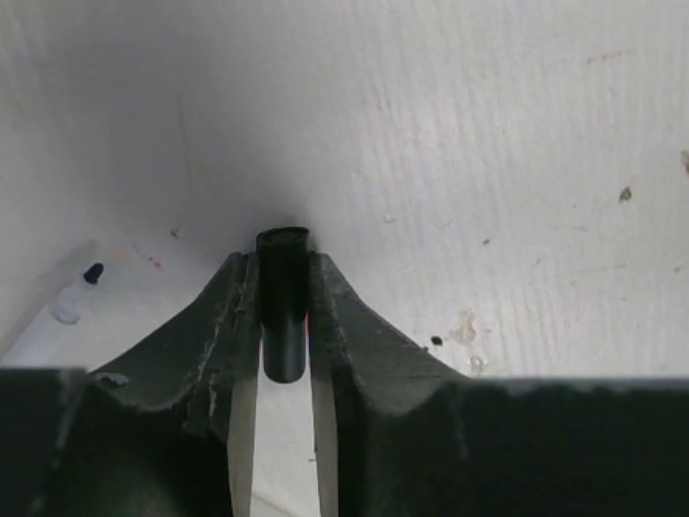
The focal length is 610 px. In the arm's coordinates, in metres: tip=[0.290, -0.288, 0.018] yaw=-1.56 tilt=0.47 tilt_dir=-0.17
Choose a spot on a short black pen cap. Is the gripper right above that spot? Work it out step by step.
Short black pen cap: at (284, 328)
Spot straight below the gripper: (285, 266)
Error right in the image ~ -0.001 m
Error up in the image ~ -0.011 m
Image right, in the arm's axes = (cos(yaw), sin(yaw)) = (cos(-1.56), sin(-1.56)) = (0.011, -1.000)
Image up, in the arm's axes = (-sin(yaw), cos(yaw)) = (1.000, 0.011)
Move = error right * image right + error up * image up = -0.001 * (0.011, -1.000) + (-0.011) * (1.000, 0.011) = (-0.011, 0.001) m
New position = tip + move = (0.290, -0.288) + (-0.011, 0.001) = (0.279, -0.287) m
Distance to move = sqrt((-0.011)**2 + 0.001**2) = 0.011 m
Lined up (within 0.02 m)? 0.011 < 0.02, so yes
